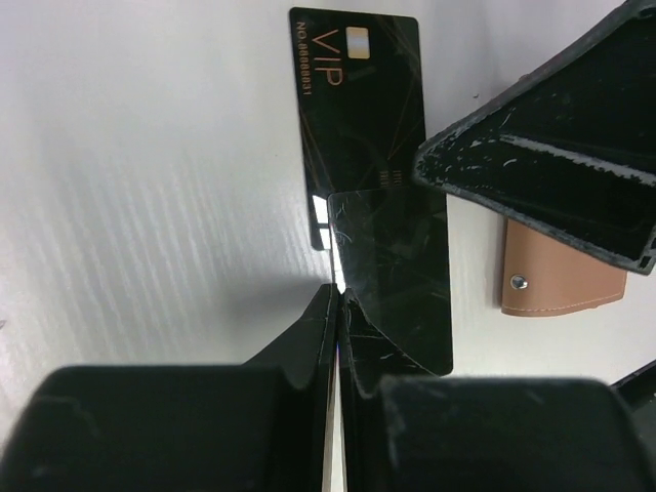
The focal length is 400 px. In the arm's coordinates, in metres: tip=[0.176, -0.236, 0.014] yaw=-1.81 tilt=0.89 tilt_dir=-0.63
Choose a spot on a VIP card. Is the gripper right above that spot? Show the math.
VIP card: at (354, 113)
Going straight down, the gripper lands at: (332, 296)
Offset right in the picture ≈ 0.008 m
Offset up in the picture ≈ 0.068 m
Picture right, in the arm's axes = (cos(yaw), sin(yaw)) = (cos(-1.81), sin(-1.81)) = (-0.237, -0.972)
Picture up, in the arm's axes = (-sin(yaw), cos(yaw)) = (0.972, -0.237)
Move = offset right · picture right + offset up · picture up = 0.008 · (-0.237, -0.972) + 0.068 · (0.972, -0.237) = (0.064, -0.024) m
Goal = tip + move = (0.176, -0.236) + (0.064, -0.024) = (0.240, -0.260) m
Distance to move = √(0.064² + (-0.024)²) = 0.068 m
Lined up (within 0.02 m)? 0.068 ≥ 0.02, so no
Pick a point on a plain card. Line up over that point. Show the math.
Plain card: at (394, 278)
Going straight down, the gripper lands at: (332, 296)
Offset right in the picture ≈ 0.028 m
Offset up in the picture ≈ 0.005 m
Picture right, in the arm's axes = (cos(yaw), sin(yaw)) = (cos(-1.81), sin(-1.81)) = (-0.237, -0.972)
Picture up, in the arm's axes = (-sin(yaw), cos(yaw)) = (0.972, -0.237)
Move = offset right · picture right + offset up · picture up = 0.028 · (-0.237, -0.972) + 0.005 · (0.972, -0.237) = (-0.002, -0.028) m
Goal = tip + move = (0.176, -0.236) + (-0.002, -0.028) = (0.174, -0.264) m
Distance to move = √((-0.002)² + (-0.028)²) = 0.028 m
Lined up to begin with (within 0.02 m)? 0.028 ≥ 0.02, so no
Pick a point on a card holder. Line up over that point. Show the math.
Card holder: at (562, 279)
Going straight down, the gripper lands at: (332, 296)
Offset right in the picture ≈ 0.105 m
Offset up in the picture ≈ 0.002 m
Picture right, in the arm's axes = (cos(yaw), sin(yaw)) = (cos(-1.81), sin(-1.81)) = (-0.237, -0.972)
Picture up, in the arm's axes = (-sin(yaw), cos(yaw)) = (0.972, -0.237)
Move = offset right · picture right + offset up · picture up = 0.105 · (-0.237, -0.972) + 0.002 · (0.972, -0.237) = (-0.023, -0.103) m
Goal = tip + move = (0.176, -0.236) + (-0.023, -0.103) = (0.153, -0.339) m
Distance to move = √((-0.023)² + (-0.103)²) = 0.106 m
Lined up to begin with (within 0.02 m)? 0.106 ≥ 0.02, so no
